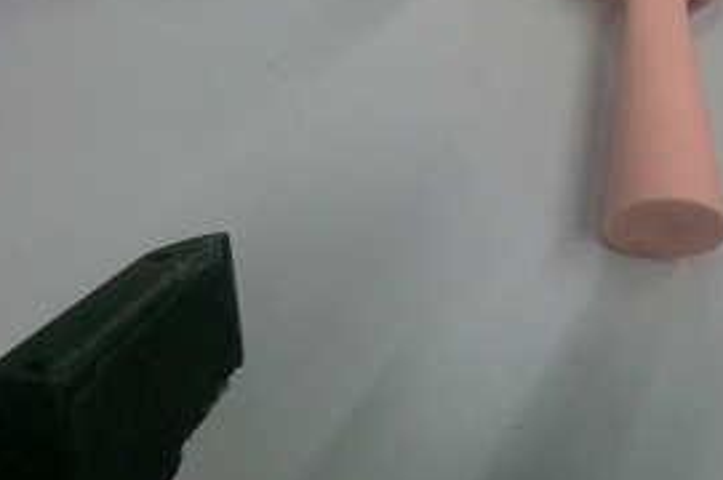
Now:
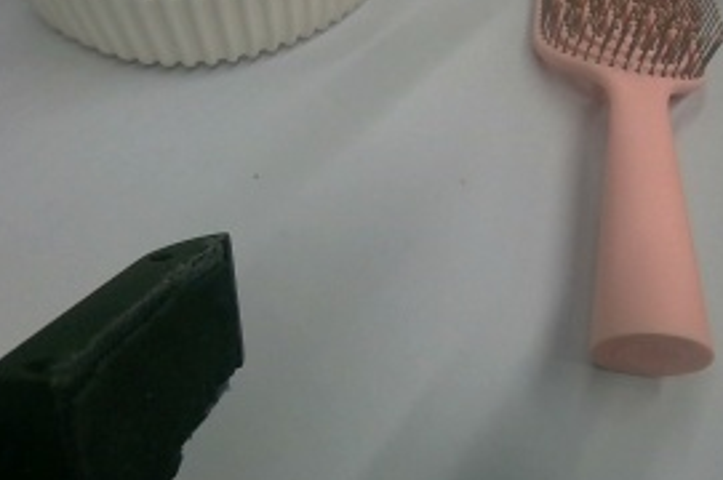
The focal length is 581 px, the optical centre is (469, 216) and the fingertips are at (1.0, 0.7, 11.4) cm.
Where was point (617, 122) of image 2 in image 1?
[635, 19]
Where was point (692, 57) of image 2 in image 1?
out of view
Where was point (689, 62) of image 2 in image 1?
out of view
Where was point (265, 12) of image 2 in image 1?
out of view
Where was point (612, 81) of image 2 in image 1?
out of view
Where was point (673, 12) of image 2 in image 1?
out of view
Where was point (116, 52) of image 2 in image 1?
out of view
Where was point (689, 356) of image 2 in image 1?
[705, 230]
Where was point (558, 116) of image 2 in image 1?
[575, 21]
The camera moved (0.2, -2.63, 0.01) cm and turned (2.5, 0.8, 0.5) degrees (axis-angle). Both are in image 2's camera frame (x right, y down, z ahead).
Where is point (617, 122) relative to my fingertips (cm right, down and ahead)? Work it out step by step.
Match in image 1: (635, 19)
Lens distortion: small
With the camera's turn undone = (635, 19) rotated by (-2.5, -0.8, -0.5) degrees = (622, 46)
Parallax in y = 46 - 122 = -76 px
Pixels from centre = 46 - 216 = -170 px
Depth = (focal length * move down - pixels from centre * move ahead) / parallax = (581 * (-2.63) - (-170) * 0.01) / (-76) = (-1528.03 - (-1.7)) / (-76) = -1526.33 / (-76) = 20.1 cm
Right of the camera = (x - centre x) * depth / focal length = (617 - 469) * 20.1 / 581 = 5.1 cm
Down from the camera = (y - centre y) * depth / focal length = (122 - 216) * 20.1 / 581 = -3.3 cm
Offset = (right, down, depth) - fingertips = (5.1, -3.3, 20.1) - (1.0, 0.7, 11.4) = (4.1, -4.0, 8.7) cm
Is that point where the fingertips would close? no
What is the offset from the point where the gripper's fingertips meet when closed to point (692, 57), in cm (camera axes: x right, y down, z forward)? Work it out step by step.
Match in image 1: out of view, so can't triangulate
Depth by eye ~ 22.8 cm
Right of the camera = (x - centre x) * depth / focal length = (692 - 469) * 22.8 / 581 = 8.8 cm
Down from the camera = (y - centre y) * depth / focal length = (57 - 216) * 22.8 / 581 = -6.2 cm
Offset = (right, down, depth) - fingertips = (8.8, -6.2, 22.8) - (1.0, 0.7, 11.4) = (7.8, -6.9, 11.4) cm
Is that point where the fingertips would close? no
